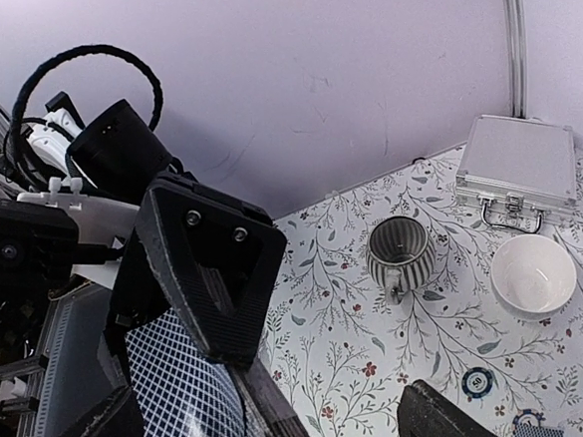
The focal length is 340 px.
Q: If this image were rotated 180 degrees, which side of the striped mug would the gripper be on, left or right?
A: right
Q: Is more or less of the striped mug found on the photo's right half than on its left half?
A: more
